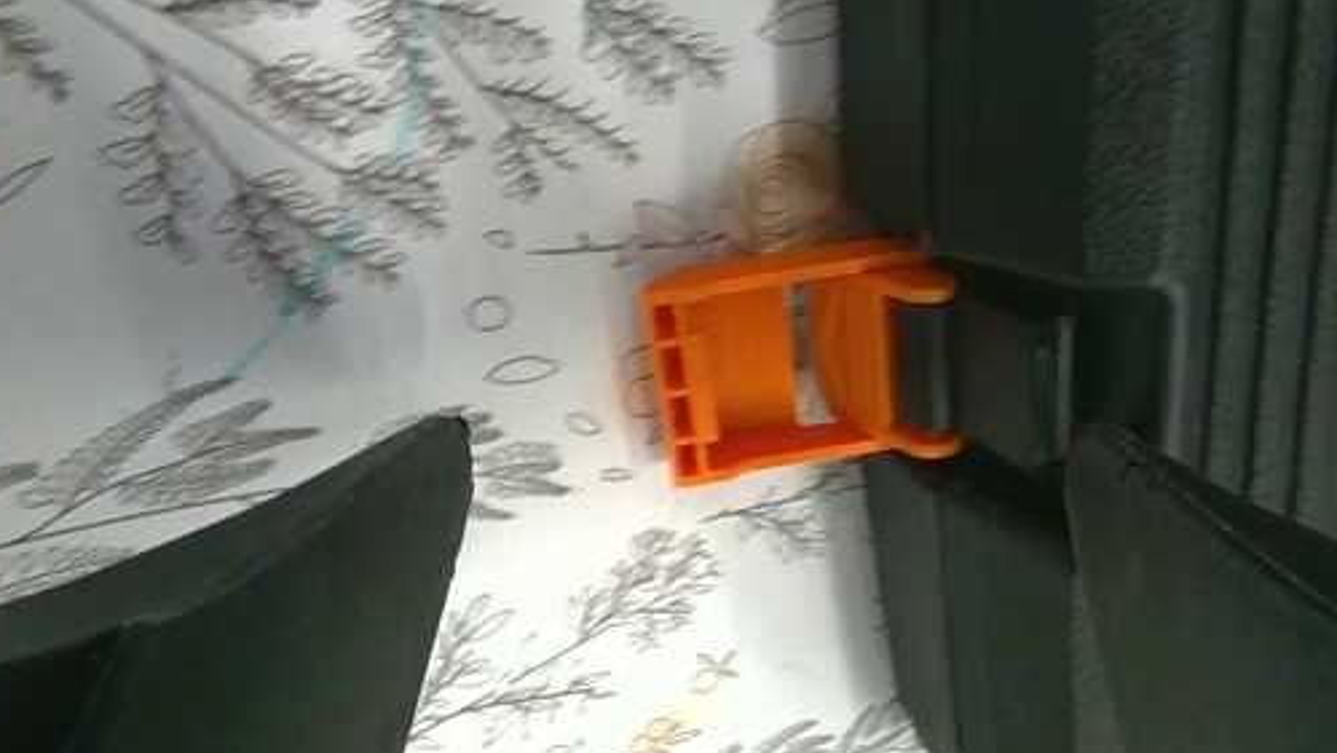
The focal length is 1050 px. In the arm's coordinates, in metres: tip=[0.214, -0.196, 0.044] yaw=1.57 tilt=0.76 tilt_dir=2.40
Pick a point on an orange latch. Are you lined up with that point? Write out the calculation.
Orange latch: pixel (719, 333)
Going straight down, the gripper lands at: (674, 375)
Error right in the picture ≈ 0.009 m
Error up in the picture ≈ 0.006 m
Picture right, in the arm's axes = (cos(yaw), sin(yaw)) = (cos(1.57), sin(1.57)) = (0.001, 1.000)
Picture up, in the arm's axes = (-sin(yaw), cos(yaw)) = (-1.000, 0.001)
Move = error right × picture right + error up × picture up = 0.009 × (0.001, 1.000) + 0.006 × (-1.000, 0.001) = (-0.006, 0.009) m
Target = tip + move = (0.214, -0.196) + (-0.006, 0.009) = (0.208, -0.187) m
Distance to move = √((-0.006)² + 0.009²) = 0.011 m
Lined up (within 0.02 m)? 0.011 < 0.02, so yes
